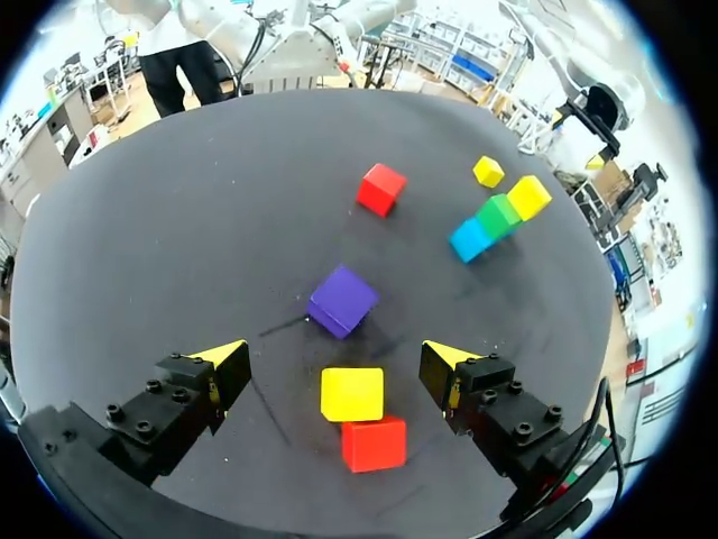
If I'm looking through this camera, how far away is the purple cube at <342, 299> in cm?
13.3 centimetres
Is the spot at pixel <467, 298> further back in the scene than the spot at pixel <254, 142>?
Nope
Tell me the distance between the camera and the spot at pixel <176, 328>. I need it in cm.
12.7 centimetres
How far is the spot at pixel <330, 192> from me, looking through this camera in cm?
20.7 centimetres
